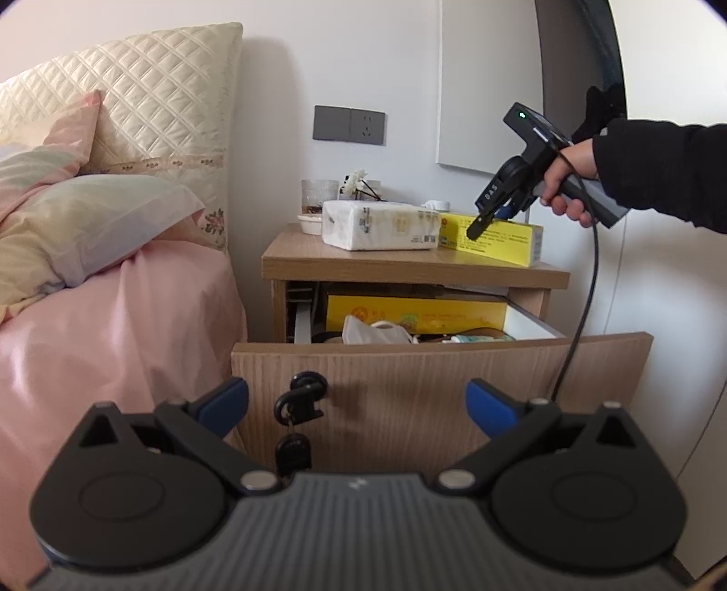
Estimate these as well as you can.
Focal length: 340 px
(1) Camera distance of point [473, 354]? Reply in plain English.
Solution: Measured from the camera, point [473, 354] is 22.0 cm away.
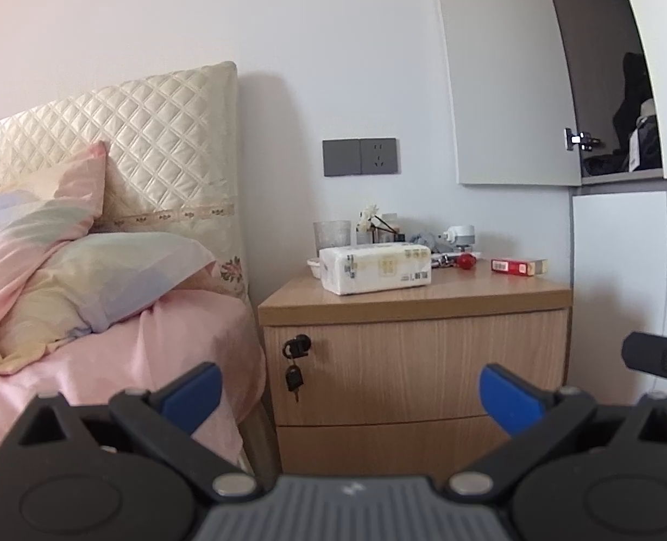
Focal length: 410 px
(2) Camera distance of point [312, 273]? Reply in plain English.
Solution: Measured from the camera, point [312, 273] is 76.5 cm away.
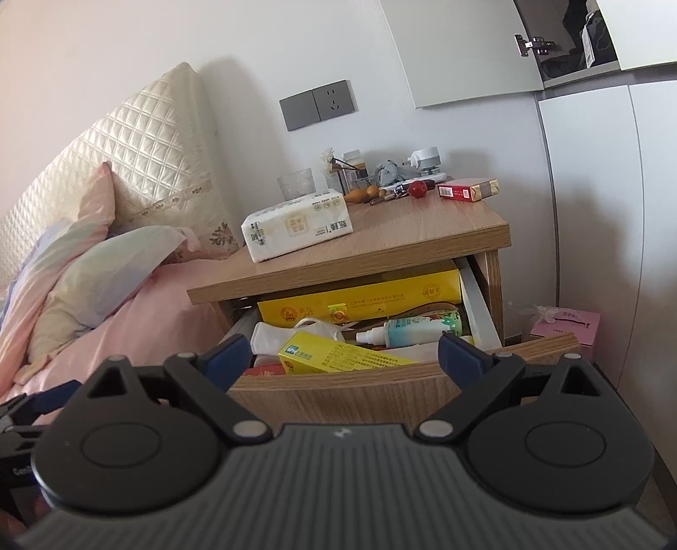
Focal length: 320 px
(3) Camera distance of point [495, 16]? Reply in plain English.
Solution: Measured from the camera, point [495, 16] is 51.4 cm away.
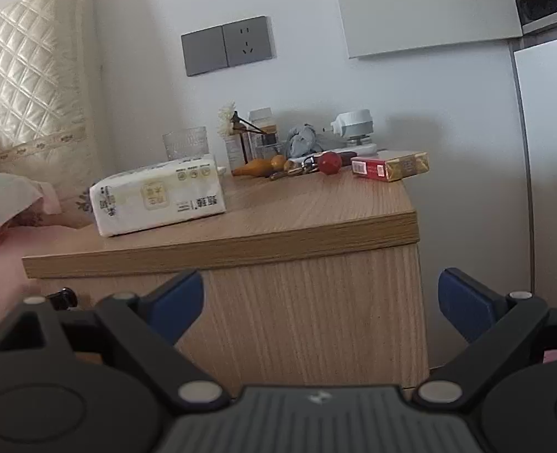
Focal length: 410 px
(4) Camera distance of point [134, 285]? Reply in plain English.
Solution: Measured from the camera, point [134, 285] is 37.0 cm away.
